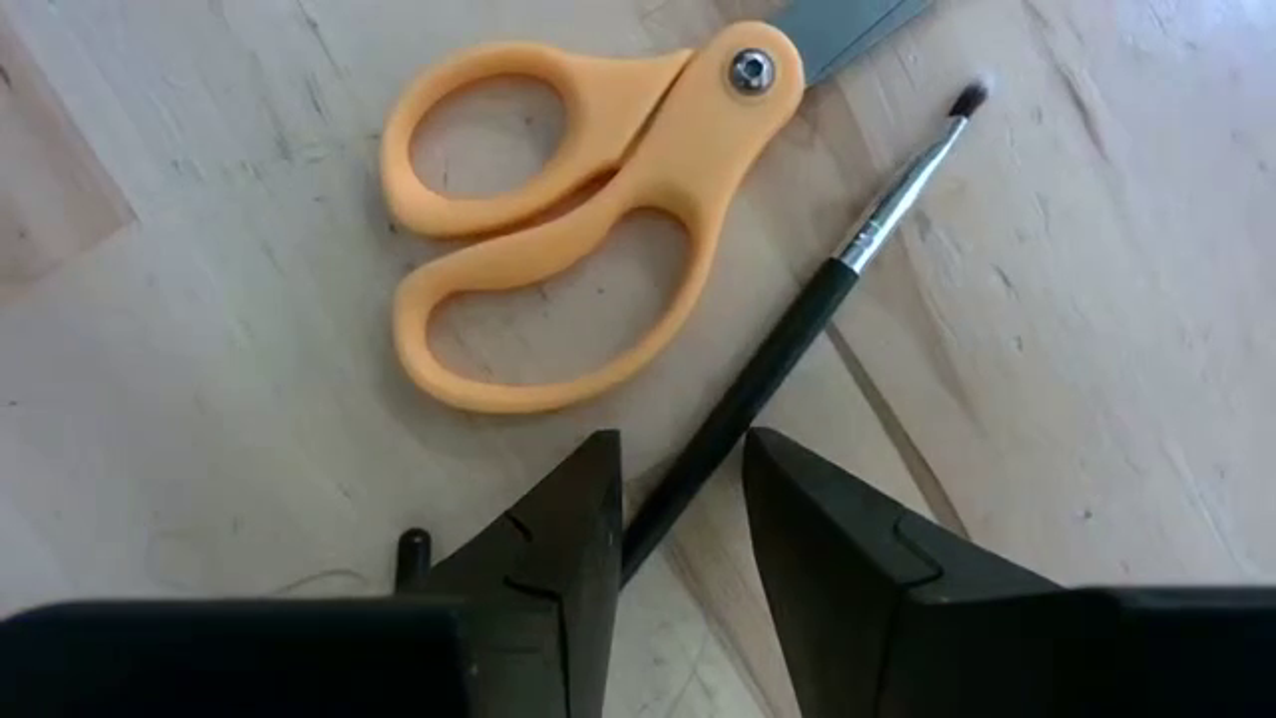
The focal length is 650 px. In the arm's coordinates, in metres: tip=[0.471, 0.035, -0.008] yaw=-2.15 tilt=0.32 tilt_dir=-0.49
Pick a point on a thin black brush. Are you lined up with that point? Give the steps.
Thin black brush: pixel (800, 328)
Spot straight below the gripper: (699, 471)
Error right in the picture ≈ 0.017 m
Error up in the picture ≈ 0.024 m
Picture right, in the arm's axes = (cos(yaw), sin(yaw)) = (cos(-2.15), sin(-2.15)) = (-0.547, -0.837)
Picture up, in the arm's axes = (-sin(yaw), cos(yaw)) = (0.837, -0.547)
Move = error right · picture right + error up · picture up = 0.017 · (-0.547, -0.837) + 0.024 · (0.837, -0.547) = (0.011, -0.027) m
New position = tip + move = (0.471, 0.035) + (0.011, -0.027) = (0.482, 0.008) m
Distance to move = √(0.011² + (-0.027)²) = 0.029 m
Lined up (within 0.02 m)? 0.029 ≥ 0.02, so no
